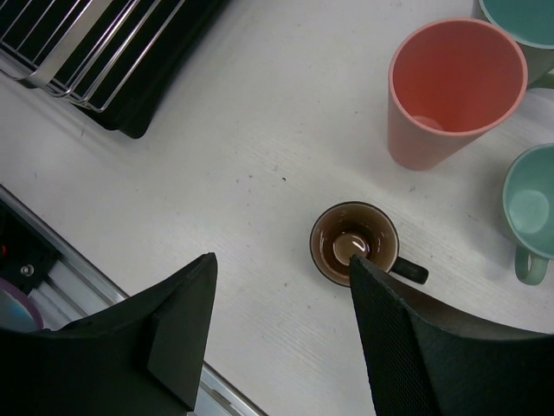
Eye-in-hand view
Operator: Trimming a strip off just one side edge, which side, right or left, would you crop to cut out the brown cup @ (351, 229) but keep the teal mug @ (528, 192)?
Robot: left
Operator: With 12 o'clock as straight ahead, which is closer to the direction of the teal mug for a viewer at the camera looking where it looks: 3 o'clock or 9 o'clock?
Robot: 3 o'clock
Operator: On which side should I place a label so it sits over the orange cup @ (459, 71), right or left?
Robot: right
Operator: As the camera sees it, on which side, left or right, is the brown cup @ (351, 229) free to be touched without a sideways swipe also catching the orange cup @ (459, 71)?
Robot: left
